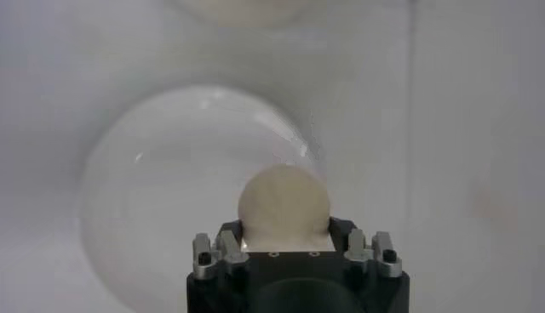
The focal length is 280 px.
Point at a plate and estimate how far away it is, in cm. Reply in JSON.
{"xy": [152, 196], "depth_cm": 36.5}
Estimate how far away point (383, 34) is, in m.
0.473
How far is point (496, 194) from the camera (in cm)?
55.8
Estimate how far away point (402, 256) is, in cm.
49.4
